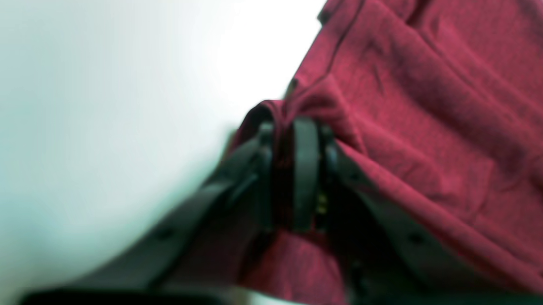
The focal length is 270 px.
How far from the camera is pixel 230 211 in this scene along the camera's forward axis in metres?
0.076

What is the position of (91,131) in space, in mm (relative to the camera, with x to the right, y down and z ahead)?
(-80, -10, 125)

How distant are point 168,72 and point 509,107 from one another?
0.718 ft

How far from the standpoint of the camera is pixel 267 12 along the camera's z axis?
0.142m

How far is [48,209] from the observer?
0.121 m

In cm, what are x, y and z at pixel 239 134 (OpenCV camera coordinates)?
(-1.6, -0.9, 13.7)

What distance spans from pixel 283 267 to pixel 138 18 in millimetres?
140

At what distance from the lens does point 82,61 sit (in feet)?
0.407

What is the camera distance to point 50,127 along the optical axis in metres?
0.121

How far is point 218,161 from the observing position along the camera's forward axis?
13.6cm

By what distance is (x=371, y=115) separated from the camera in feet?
0.491

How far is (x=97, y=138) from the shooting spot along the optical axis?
4.92 inches

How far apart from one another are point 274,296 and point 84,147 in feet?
0.374

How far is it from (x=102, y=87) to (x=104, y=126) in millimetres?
18

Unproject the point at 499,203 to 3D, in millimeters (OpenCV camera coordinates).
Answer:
(157, 35, 173)

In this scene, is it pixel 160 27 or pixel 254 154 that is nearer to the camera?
pixel 254 154

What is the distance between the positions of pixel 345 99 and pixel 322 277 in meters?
0.094

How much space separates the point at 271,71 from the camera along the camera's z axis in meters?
0.141

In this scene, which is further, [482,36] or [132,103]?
[482,36]

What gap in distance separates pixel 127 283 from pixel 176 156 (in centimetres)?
8.6
